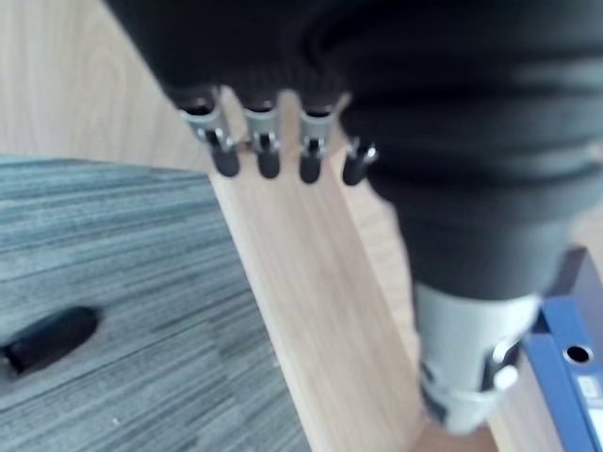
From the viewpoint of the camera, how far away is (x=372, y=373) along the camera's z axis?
0.712 meters

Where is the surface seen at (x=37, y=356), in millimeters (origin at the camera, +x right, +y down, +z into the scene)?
(-395, 183, 410)

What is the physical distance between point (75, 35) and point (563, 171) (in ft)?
1.267

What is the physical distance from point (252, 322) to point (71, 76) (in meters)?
0.514

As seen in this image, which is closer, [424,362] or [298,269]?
[424,362]

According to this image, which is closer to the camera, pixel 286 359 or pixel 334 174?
pixel 286 359

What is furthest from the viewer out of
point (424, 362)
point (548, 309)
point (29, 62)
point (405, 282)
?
point (405, 282)

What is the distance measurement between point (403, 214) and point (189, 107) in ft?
0.245

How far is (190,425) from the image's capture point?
1.706ft

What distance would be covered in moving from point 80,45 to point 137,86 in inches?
2.71

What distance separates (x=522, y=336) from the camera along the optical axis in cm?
6.6

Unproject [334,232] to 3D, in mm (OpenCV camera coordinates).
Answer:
(71, 1, 762)

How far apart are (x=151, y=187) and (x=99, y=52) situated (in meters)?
0.331

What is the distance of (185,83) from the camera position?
0.204 feet

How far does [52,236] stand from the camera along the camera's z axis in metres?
0.477

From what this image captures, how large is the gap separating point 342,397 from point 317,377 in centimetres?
8.5

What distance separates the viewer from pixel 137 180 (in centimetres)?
57.8

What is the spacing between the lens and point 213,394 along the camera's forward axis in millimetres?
556

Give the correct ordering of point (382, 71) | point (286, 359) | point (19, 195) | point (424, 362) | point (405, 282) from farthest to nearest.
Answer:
point (405, 282) → point (286, 359) → point (19, 195) → point (424, 362) → point (382, 71)

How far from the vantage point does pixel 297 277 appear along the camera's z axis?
665 millimetres

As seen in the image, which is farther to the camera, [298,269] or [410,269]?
[298,269]

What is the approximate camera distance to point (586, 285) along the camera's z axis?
0.390m

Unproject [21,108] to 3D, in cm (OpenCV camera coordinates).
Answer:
(-35.0, -14.9, 34.4)
